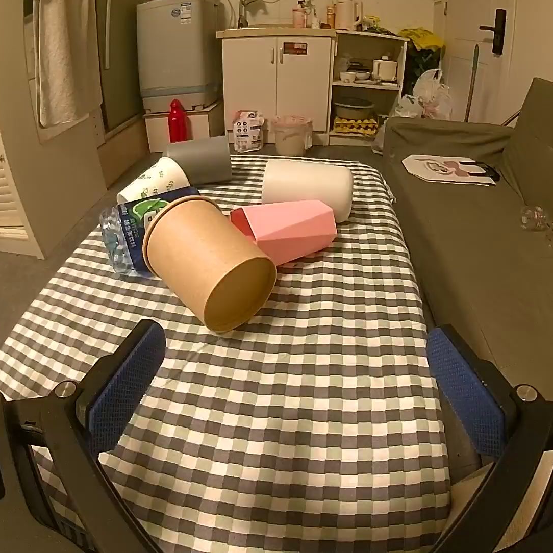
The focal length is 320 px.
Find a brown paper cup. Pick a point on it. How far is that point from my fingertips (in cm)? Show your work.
Where the fingertips would meet: pixel (300, 319), depth ≈ 12.9 cm
Brown paper cup: pixel (194, 247), depth ≈ 22.3 cm
Ahead = object depth − fingertip depth = 22.3 − 12.9 = 9.4 cm
Right of the fingertips ≈ -7.7 cm
Down from the fingertips ≈ -2.5 cm
Distance = √(ahead² + right² + down²) = √(9.4² + (-7.7)² + (-2.5)²) = 12.4 cm
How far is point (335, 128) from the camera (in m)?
2.05
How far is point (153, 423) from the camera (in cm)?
17.1
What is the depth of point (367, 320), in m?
0.26
